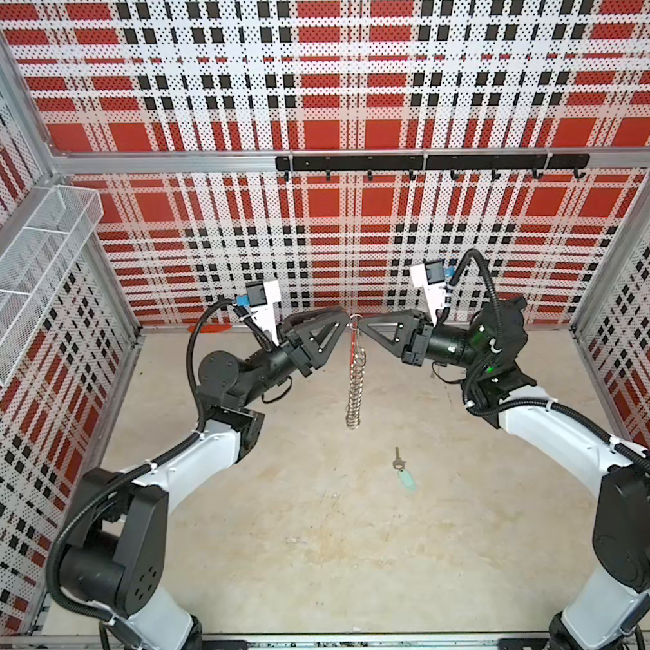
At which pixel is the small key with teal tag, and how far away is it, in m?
(399, 463), 0.996 m
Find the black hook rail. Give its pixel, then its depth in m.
(328, 163), 0.906 m
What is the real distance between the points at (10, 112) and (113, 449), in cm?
66.3
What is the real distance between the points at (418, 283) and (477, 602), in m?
0.56
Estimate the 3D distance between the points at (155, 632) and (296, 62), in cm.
89.1
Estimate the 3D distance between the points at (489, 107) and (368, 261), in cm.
40.8
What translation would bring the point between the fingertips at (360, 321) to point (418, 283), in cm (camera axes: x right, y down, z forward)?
8.1, -5.1, -3.8
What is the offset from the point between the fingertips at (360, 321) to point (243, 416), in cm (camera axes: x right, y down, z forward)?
-17.1, 14.0, -2.4
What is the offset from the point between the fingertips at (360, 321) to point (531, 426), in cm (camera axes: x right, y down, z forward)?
21.3, 14.5, -10.7
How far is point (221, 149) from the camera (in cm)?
91.8
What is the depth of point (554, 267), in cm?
116.0
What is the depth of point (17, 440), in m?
0.84
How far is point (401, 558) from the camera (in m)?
0.86
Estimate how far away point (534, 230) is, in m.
1.08
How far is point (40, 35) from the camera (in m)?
0.78
